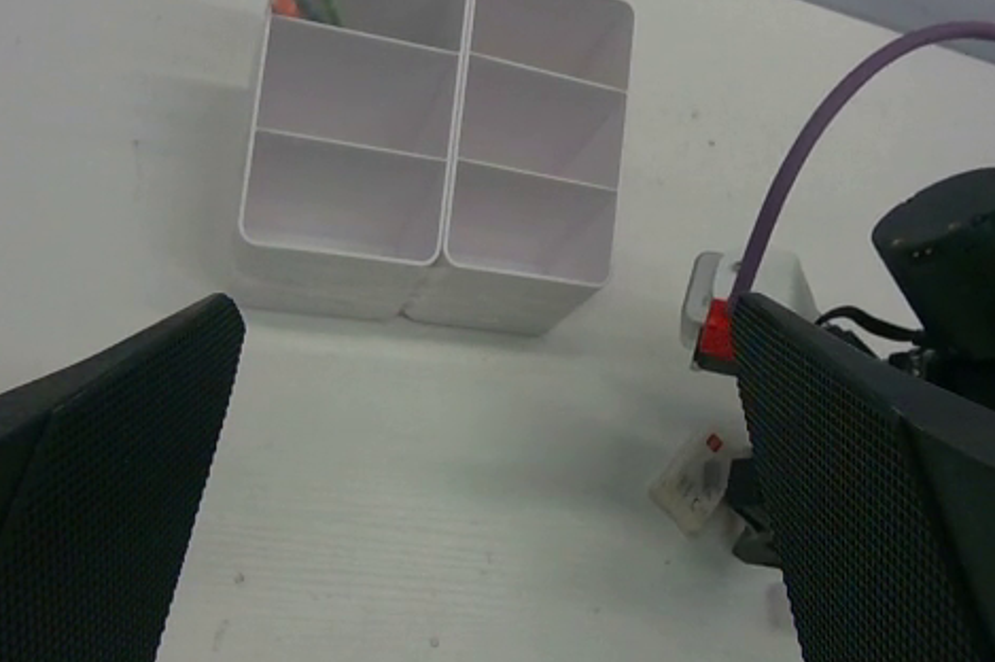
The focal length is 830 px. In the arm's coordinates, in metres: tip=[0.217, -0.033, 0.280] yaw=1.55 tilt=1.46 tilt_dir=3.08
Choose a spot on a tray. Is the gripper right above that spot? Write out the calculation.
Tray: pixel (433, 145)
Where the gripper would land: (266, 609)
Error right in the image ≈ 0.039 m
Error up in the image ≈ 0.211 m
Image right, in the arm's axes = (cos(yaw), sin(yaw)) = (cos(1.55), sin(1.55)) = (0.021, 1.000)
Image up, in the arm's axes = (-sin(yaw), cos(yaw)) = (-1.000, 0.021)
Move = error right × image right + error up × image up = 0.039 × (0.021, 1.000) + 0.211 × (-1.000, 0.021) = (-0.210, 0.043) m
Target = tip + move = (0.217, -0.033) + (-0.210, 0.043) = (0.007, 0.010) m
Length of the move = √((-0.210)² + 0.043²) = 0.214 m
Lined up (within 0.02 m)? 0.214 ≥ 0.02, so no
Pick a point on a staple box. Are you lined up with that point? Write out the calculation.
Staple box: pixel (703, 484)
Where the gripper would land: (266, 609)
Error right in the image ≈ 0.224 m
Error up in the image ≈ 0.077 m
Image right, in the arm's axes = (cos(yaw), sin(yaw)) = (cos(1.55), sin(1.55)) = (0.021, 1.000)
Image up, in the arm's axes = (-sin(yaw), cos(yaw)) = (-1.000, 0.021)
Move = error right × image right + error up × image up = 0.224 × (0.021, 1.000) + 0.077 × (-1.000, 0.021) = (-0.072, 0.226) m
Target = tip + move = (0.217, -0.033) + (-0.072, 0.226) = (0.145, 0.193) m
Length of the move = √((-0.072)² + 0.226²) = 0.237 m
Lined up (within 0.02 m)? 0.237 ≥ 0.02, so no
